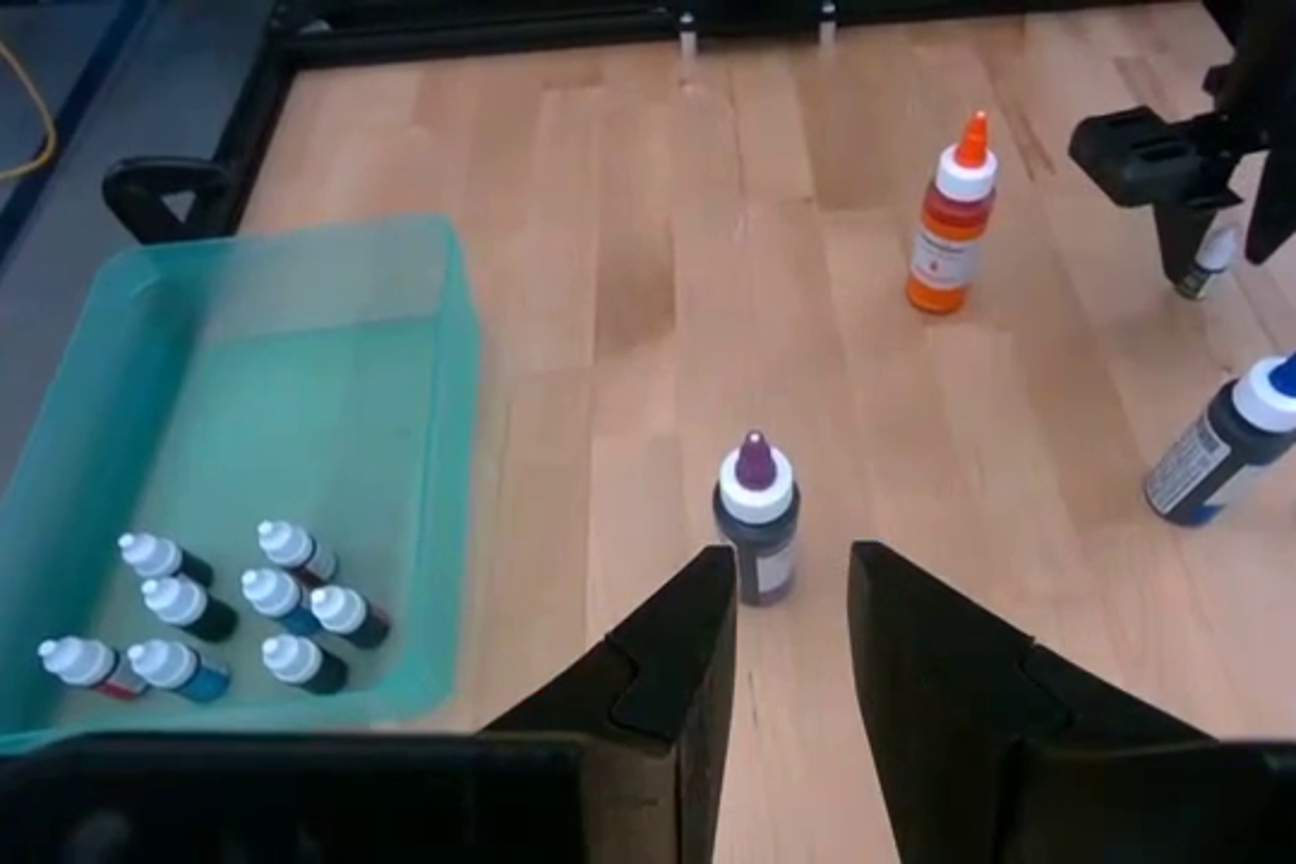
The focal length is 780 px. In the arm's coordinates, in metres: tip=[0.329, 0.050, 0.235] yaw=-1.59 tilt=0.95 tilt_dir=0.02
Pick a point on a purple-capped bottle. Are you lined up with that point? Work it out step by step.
Purple-capped bottle: at (754, 488)
Spot straight below the gripper: (789, 830)
Error right in the image: about -0.008 m
Error up in the image: about 0.101 m
Image right, in the arm's axes = (cos(yaw), sin(yaw)) = (cos(-1.59), sin(-1.59)) = (-0.019, -1.000)
Image up, in the arm's axes = (-sin(yaw), cos(yaw)) = (1.000, -0.019)
Move = error right * image right + error up * image up = -0.008 * (-0.019, -1.000) + 0.101 * (1.000, -0.019) = (0.101, 0.006) m
New position = tip + move = (0.329, 0.050) + (0.101, 0.006) = (0.430, 0.056) m
Length of the move = sqrt(0.101^2 + 0.006^2) = 0.101 m
Lined up (within 0.02 m)? 0.101 >= 0.02, so no
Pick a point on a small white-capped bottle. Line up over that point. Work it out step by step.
Small white-capped bottle: at (291, 548)
Spot straight below the gripper: (789, 830)
Error right in the image: about -0.217 m
Error up in the image: about 0.111 m
Image right, in the arm's axes = (cos(yaw), sin(yaw)) = (cos(-1.59), sin(-1.59)) = (-0.019, -1.000)
Image up, in the arm's axes = (-sin(yaw), cos(yaw)) = (1.000, -0.019)
Move = error right * image right + error up * image up = -0.217 * (-0.019, -1.000) + 0.111 * (1.000, -0.019) = (0.115, 0.215) m
New position = tip + move = (0.329, 0.050) + (0.115, 0.215) = (0.444, 0.265) m
Length of the move = sqrt(0.115^2 + 0.215^2) = 0.244 m
Lined up before the move (within 0.02 m)? 0.244 >= 0.02, so no
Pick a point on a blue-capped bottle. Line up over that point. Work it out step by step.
Blue-capped bottle: at (1266, 404)
Spot straight below the gripper: (789, 830)
Error right in the image: about 0.194 m
Error up in the image: about 0.137 m
Image right, in the arm's axes = (cos(yaw), sin(yaw)) = (cos(-1.59), sin(-1.59)) = (-0.019, -1.000)
Image up, in the arm's axes = (-sin(yaw), cos(yaw)) = (1.000, -0.019)
Move = error right * image right + error up * image up = 0.194 * (-0.019, -1.000) + 0.137 * (1.000, -0.019) = (0.133, -0.197) m
New position = tip + move = (0.329, 0.050) + (0.133, -0.197) = (0.462, -0.147) m
Length of the move = sqrt(0.133^2 + (-0.197)^2) = 0.238 m
Lined up before the move (within 0.02 m)? 0.238 >= 0.02, so no
